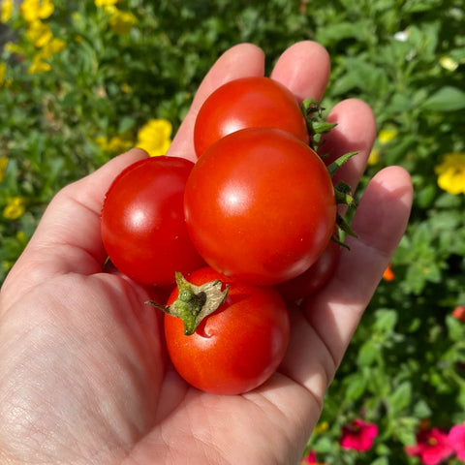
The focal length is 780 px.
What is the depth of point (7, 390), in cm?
20.3
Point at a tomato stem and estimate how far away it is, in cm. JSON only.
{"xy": [194, 301], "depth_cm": 20.4}
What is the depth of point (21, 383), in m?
0.203
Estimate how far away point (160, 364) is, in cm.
22.5
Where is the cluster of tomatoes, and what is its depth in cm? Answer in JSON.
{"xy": [229, 234], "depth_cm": 19.9}
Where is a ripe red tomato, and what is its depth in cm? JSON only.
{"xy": [260, 205], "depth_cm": 19.6}
